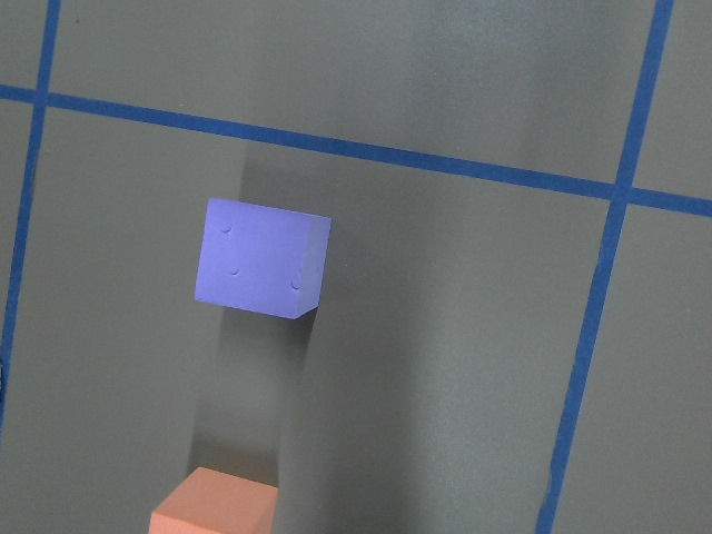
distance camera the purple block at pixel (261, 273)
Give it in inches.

The distance between the lens and the purple block at pixel (261, 273) is 11.3 inches.

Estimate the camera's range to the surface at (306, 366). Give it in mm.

The camera sees the surface at (306, 366) at a depth of 350 millimetres.

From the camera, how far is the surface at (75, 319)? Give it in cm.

From the lens, the surface at (75, 319) is about 37.4 centimetres away.

